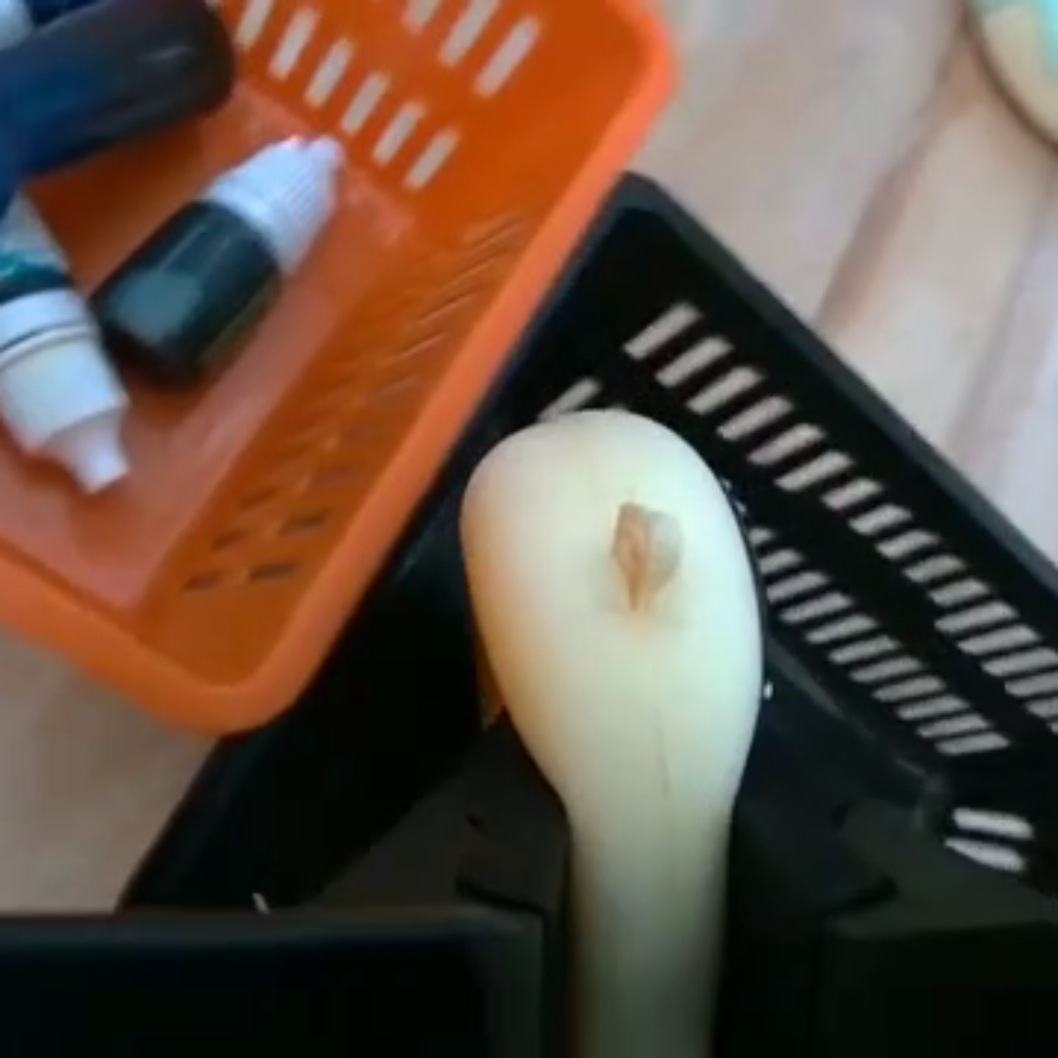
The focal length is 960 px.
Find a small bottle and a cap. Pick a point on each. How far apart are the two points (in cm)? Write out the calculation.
Small bottle: at (180, 304), depth ≈ 13.4 cm
Cap: at (280, 189), depth ≈ 14.4 cm
Offset across the image ≈ 2.3 cm
Depth offset = 14.4 − 13.4 = 1.0 cm
Straight-line distance = √(offset across the image² + depth offset²) = √(2.3² + 1.0²) = 2.5 cm
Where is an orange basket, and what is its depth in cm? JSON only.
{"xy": [468, 195], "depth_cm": 15.5}
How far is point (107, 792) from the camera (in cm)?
13.3
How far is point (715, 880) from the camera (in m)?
0.076
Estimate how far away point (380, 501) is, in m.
0.099
